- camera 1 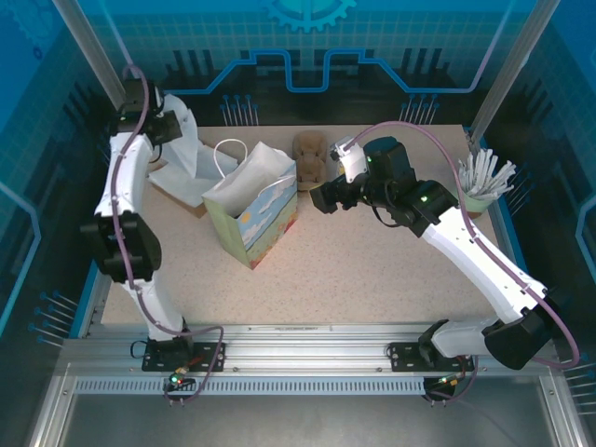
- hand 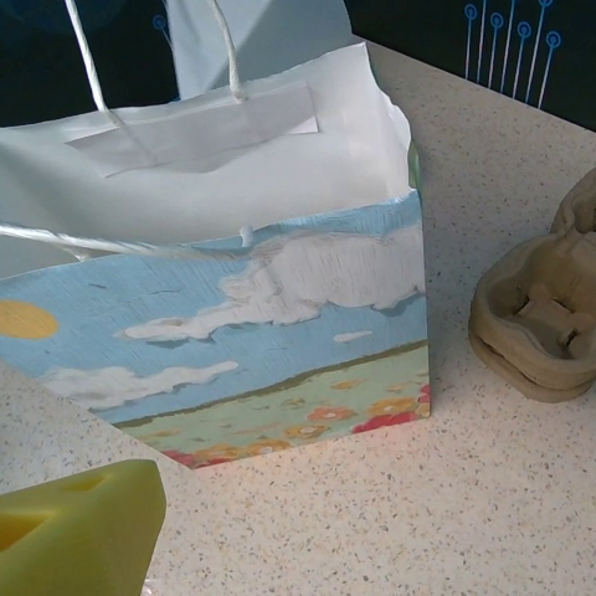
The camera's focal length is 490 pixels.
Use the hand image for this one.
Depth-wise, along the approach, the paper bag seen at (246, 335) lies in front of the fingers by 14.4 centimetres.
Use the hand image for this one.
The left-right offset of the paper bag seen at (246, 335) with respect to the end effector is 6.5 centimetres left.
